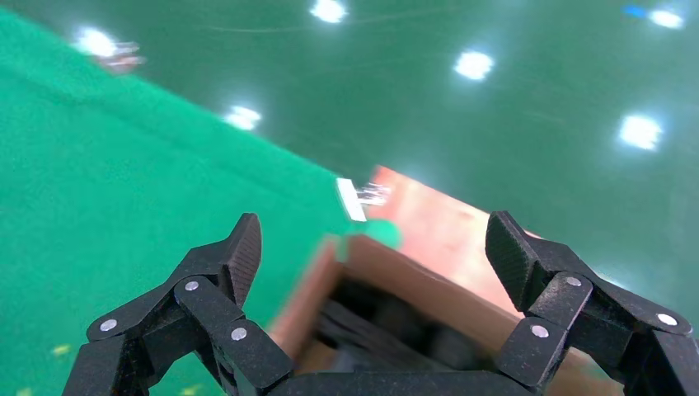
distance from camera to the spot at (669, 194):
0.52 m
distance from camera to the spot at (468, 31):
0.61 m
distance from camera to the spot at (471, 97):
0.57 m
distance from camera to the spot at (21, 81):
0.59 m
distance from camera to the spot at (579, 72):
0.59 m
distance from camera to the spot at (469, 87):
0.58 m
